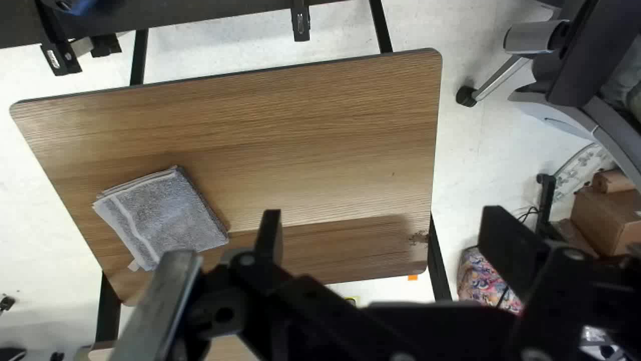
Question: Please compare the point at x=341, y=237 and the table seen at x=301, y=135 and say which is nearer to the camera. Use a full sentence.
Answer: In this photo, of the point at x=341, y=237 and the table seen at x=301, y=135, the one closer to the camera is the table seen at x=301, y=135.

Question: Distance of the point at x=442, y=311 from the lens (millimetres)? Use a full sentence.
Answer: Relative to the camera, the point at x=442, y=311 sits at a depth of 94 millimeters.

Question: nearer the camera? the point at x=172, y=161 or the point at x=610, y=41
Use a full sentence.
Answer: For the point at x=172, y=161 versus the point at x=610, y=41, closer to the camera is the point at x=172, y=161.

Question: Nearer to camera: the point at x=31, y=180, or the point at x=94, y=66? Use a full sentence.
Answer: Of the point at x=31, y=180 and the point at x=94, y=66, the camera is closer to the point at x=94, y=66.

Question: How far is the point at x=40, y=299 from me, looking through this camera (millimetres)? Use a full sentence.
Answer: The distance from the camera to the point at x=40, y=299 is 1670 millimeters.

